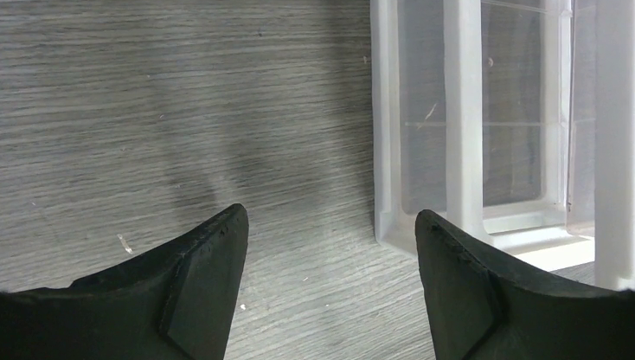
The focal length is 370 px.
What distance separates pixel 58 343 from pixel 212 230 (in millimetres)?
61

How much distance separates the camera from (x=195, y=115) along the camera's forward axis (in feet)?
0.62

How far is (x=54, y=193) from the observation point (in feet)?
0.56

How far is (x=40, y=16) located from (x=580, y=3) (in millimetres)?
320

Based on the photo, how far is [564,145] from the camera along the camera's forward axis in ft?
0.85

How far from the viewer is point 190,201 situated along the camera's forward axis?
190 mm

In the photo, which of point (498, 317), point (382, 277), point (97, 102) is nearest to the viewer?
point (498, 317)

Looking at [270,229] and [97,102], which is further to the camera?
[270,229]

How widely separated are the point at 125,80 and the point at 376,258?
0.546 ft

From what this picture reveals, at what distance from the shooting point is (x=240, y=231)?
14.0 centimetres

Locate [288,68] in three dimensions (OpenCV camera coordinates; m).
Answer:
(-0.016, -0.060, 0.203)

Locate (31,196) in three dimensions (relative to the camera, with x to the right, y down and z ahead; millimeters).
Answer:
(-124, 7, 167)

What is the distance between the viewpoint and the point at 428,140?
22.0 cm

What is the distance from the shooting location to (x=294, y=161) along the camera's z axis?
20.8cm

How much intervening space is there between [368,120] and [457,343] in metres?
0.15

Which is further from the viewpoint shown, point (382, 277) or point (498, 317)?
point (382, 277)

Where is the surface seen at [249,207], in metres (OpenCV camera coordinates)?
(-0.036, 0.014, 0.201)

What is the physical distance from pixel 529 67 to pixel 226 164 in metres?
0.23

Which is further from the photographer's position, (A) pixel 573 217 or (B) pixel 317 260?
(A) pixel 573 217

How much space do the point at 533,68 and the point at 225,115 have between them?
22.3 centimetres

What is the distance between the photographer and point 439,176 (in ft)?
0.72

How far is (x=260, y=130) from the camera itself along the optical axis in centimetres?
20.0

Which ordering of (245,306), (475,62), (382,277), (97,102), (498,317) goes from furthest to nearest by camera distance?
(382,277)
(245,306)
(97,102)
(475,62)
(498,317)
